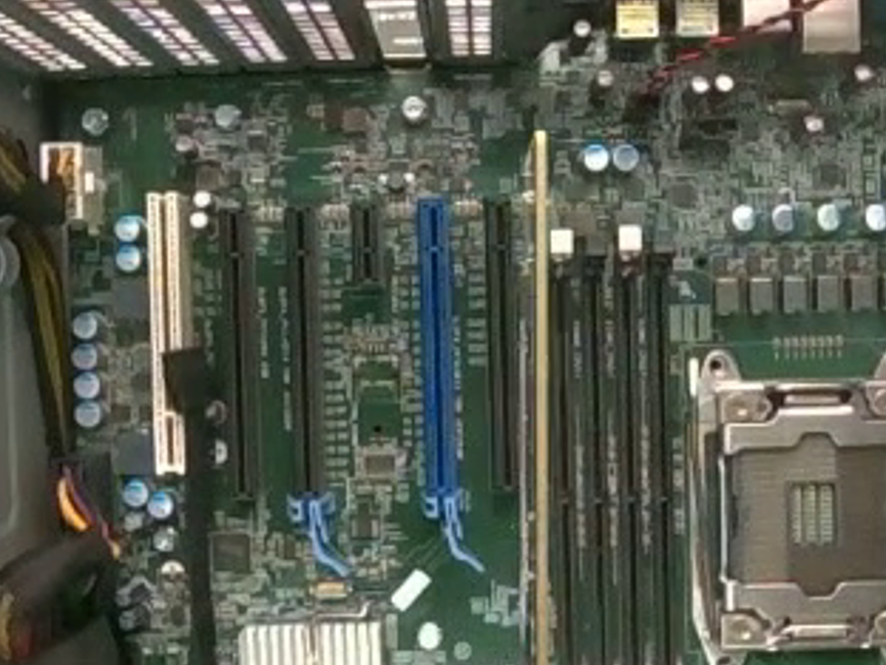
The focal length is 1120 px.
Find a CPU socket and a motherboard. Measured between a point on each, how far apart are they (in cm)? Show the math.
CPU socket: pixel (813, 495), depth ~ 35.1 cm
Motherboard: pixel (776, 277), depth ~ 35.1 cm
Difference in the image plane ~ 7.0 cm
Depth difference = 35.1 - 35.1 = 0.0 cm
Distance = sqrt(difference in the image plane**2 + depth difference**2) = sqrt(7.0**2 + 0.0**2) = 7.0 cm
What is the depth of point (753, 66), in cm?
35.1
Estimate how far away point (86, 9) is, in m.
0.279
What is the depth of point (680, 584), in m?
0.353
